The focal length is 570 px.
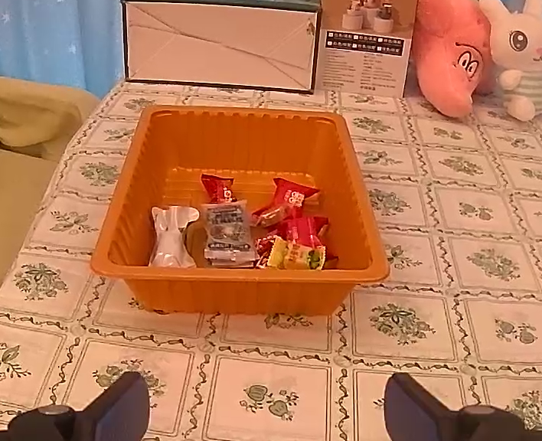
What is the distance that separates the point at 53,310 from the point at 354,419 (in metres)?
0.253

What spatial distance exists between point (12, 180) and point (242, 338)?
0.971 m

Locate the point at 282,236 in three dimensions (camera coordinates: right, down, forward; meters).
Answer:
(0.010, 0.014, 0.504)

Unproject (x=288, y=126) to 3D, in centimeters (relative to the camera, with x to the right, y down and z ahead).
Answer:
(1.8, -10.1, 61.3)

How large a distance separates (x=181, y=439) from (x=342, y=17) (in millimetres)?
616

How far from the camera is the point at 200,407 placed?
14.94 inches

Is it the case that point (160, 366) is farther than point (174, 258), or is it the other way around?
point (174, 258)

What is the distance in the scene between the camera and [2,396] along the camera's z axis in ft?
1.206

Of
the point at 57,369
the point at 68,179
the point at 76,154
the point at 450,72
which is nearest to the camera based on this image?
the point at 57,369

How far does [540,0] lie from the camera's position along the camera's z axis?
0.771 metres

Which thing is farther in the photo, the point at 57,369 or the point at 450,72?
the point at 450,72

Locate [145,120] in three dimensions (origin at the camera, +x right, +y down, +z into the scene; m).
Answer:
(-0.130, -0.105, 0.580)

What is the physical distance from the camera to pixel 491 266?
0.524 metres

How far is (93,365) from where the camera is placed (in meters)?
0.400

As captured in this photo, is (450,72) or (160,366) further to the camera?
(450,72)

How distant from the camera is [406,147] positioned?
0.696m

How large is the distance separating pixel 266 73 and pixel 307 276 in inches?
18.54

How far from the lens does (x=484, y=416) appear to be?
0.310ft

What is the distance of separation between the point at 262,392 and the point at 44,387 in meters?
0.159

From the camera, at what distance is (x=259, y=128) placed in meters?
0.613

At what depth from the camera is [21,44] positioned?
52.37 inches

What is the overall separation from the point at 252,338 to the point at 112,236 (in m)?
0.132

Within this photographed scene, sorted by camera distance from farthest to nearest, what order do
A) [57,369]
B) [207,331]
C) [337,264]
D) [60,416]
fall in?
[337,264] > [207,331] > [57,369] > [60,416]
